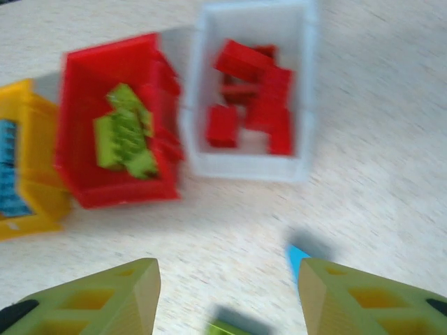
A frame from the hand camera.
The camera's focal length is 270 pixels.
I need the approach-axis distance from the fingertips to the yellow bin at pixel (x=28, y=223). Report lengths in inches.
7.4 in

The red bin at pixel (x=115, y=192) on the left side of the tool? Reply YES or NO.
YES

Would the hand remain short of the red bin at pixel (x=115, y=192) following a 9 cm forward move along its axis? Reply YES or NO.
YES

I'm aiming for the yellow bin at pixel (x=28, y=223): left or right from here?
left

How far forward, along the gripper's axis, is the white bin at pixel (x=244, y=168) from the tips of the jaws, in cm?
18.2 cm

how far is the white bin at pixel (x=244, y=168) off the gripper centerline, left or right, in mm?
18 mm right

